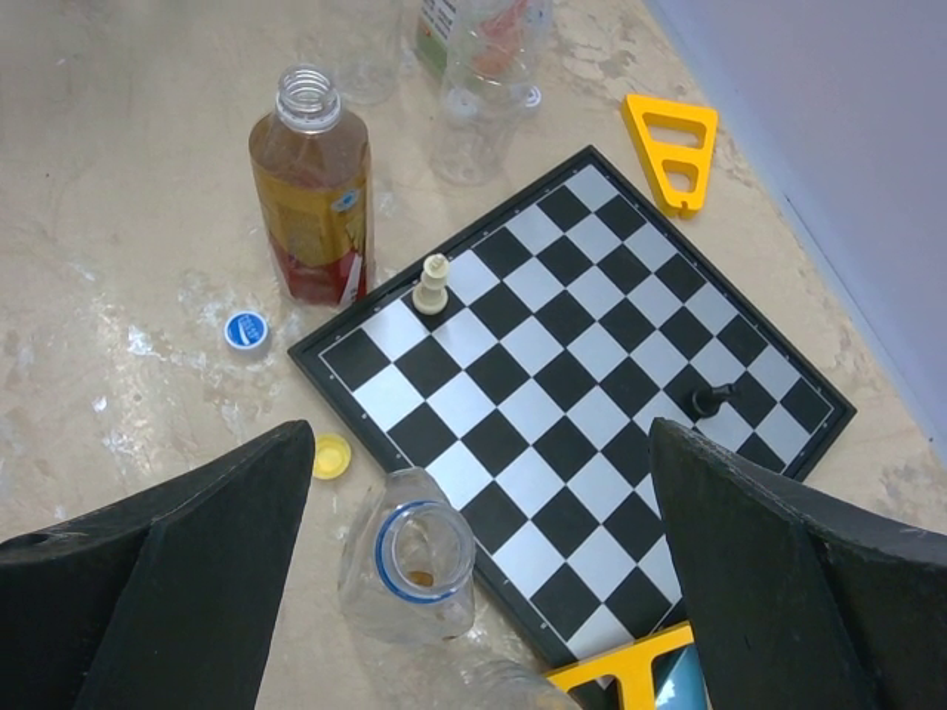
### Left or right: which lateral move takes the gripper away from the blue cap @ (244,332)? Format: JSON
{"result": "right"}

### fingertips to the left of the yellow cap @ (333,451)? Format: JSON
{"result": false}

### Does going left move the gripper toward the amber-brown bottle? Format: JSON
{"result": true}

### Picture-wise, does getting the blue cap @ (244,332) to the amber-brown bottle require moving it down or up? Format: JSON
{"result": "up"}

